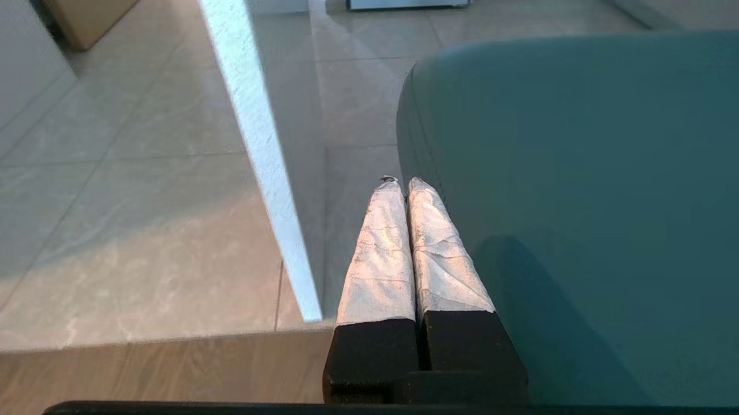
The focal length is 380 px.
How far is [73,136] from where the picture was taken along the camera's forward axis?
49.74 inches

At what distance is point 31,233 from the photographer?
0.97m

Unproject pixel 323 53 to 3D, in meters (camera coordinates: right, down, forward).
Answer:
(-0.215, -0.687, 1.628)

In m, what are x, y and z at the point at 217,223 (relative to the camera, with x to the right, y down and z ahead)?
(-0.410, 0.035, 0.985)

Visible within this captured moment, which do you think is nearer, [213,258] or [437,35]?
[213,258]

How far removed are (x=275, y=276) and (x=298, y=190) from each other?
1.193 feet

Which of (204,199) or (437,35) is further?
(437,35)

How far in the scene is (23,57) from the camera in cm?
126.4

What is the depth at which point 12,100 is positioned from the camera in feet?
3.99

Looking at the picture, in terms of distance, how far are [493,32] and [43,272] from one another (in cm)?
191.9

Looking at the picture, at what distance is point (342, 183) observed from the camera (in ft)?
3.58

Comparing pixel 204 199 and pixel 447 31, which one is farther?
pixel 447 31

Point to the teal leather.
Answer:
(577, 202)

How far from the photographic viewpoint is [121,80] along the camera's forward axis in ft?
5.01

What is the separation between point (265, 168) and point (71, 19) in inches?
71.28

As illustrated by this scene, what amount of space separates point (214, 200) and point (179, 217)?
100 mm

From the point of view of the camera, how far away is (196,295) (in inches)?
32.99

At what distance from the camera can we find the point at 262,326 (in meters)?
0.79
